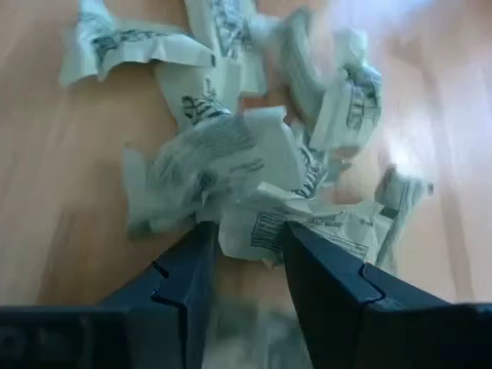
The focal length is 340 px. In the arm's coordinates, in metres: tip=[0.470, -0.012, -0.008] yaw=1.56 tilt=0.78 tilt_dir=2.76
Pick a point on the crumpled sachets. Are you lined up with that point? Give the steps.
Crumpled sachets: at (236, 154)
Spot straight below the gripper: (255, 239)
Gap right in the image ≈ -0.012 m
Gap up in the image ≈ 0.022 m
Image right, in the arm's axes = (cos(yaw), sin(yaw)) = (cos(1.56), sin(1.56)) = (0.011, 1.000)
Image up, in the arm's axes = (-sin(yaw), cos(yaw)) = (-1.000, 0.011)
Move = gap right × image right + gap up × image up = -0.012 × (0.011, 1.000) + 0.022 × (-1.000, 0.011) = (-0.022, -0.012) m
New position = tip + move = (0.470, -0.012) + (-0.022, -0.012) = (0.448, -0.024) m
Length of the move = √((-0.022)² + (-0.012)²) = 0.025 m
Lined up (within 0.02 m)? 0.025 ≥ 0.02, so no
